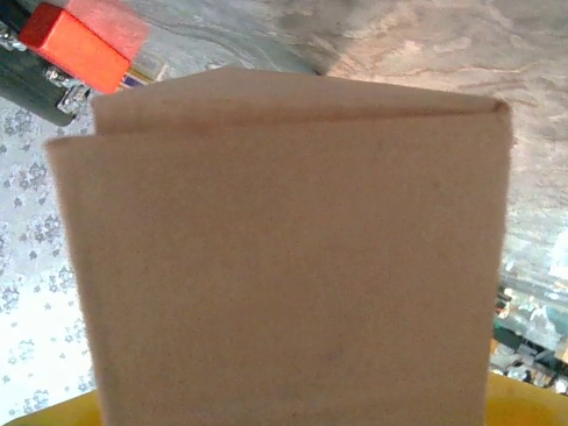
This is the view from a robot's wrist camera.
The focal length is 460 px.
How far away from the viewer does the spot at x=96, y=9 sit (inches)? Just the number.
10.0
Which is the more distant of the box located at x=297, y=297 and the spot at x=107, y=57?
spot at x=107, y=57
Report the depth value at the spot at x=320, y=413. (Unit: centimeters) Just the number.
5.3
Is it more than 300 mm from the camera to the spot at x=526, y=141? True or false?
False.
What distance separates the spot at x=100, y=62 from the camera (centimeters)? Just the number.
32.0
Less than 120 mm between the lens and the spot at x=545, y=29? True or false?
True.
